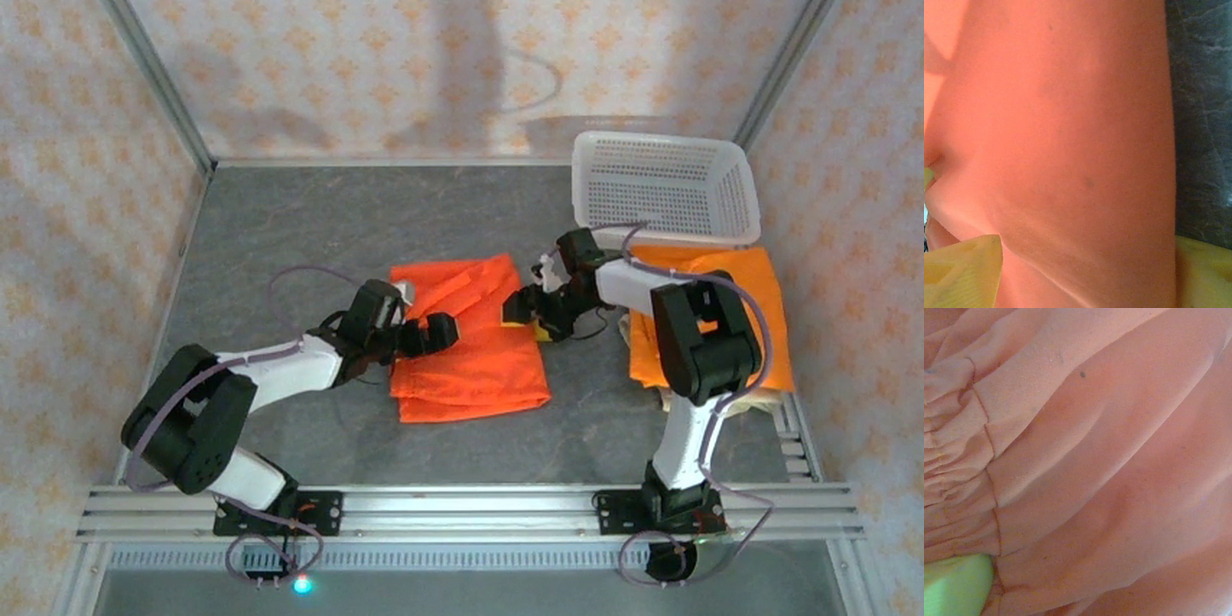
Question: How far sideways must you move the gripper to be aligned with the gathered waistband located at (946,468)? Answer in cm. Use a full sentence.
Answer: In the left-right direction, the gathered waistband located at (946,468) is displaced from the claw by 5 cm left.

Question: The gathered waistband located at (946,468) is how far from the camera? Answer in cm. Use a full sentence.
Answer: The gathered waistband located at (946,468) is at a depth of 8 cm.

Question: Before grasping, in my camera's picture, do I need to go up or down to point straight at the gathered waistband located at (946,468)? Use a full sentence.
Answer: In the gripper's camera frame, the direction toward the gathered waistband located at (946,468) is up.

